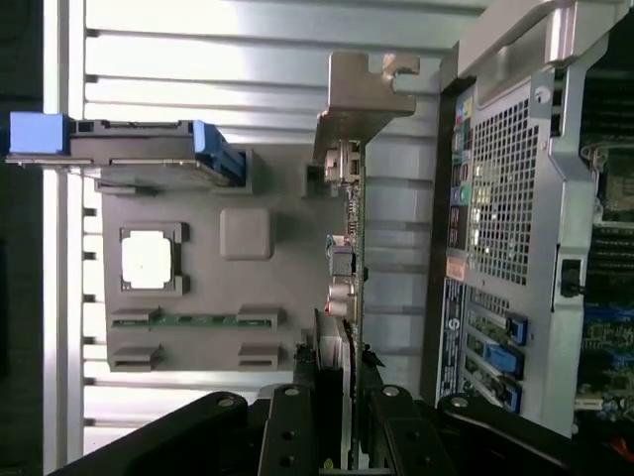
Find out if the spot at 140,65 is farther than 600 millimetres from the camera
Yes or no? No
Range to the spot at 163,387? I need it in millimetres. 368 millimetres
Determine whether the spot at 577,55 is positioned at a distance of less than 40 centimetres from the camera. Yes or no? Yes
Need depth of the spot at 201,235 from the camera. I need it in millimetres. 352 millimetres
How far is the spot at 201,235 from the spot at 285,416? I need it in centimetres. 28.2 centimetres
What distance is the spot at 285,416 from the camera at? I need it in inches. 3.6 inches
